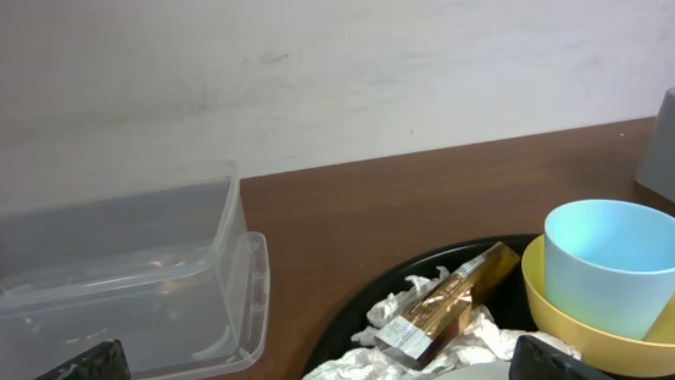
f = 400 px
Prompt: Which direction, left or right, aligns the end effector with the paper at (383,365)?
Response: right

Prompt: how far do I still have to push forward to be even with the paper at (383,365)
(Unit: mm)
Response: about 123 mm

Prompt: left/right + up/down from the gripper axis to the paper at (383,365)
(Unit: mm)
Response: right 40 mm, then down 131 mm

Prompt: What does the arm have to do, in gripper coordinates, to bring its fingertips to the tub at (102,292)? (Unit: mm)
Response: left 139 mm, then down 78 mm, then forward 131 mm

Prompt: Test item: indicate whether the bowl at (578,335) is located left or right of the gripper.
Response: right

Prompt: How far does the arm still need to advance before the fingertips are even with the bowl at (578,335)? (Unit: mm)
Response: about 118 mm

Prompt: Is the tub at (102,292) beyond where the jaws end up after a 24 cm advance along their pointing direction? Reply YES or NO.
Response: NO

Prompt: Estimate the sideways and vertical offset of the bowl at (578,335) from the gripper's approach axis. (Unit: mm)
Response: right 160 mm, then down 101 mm

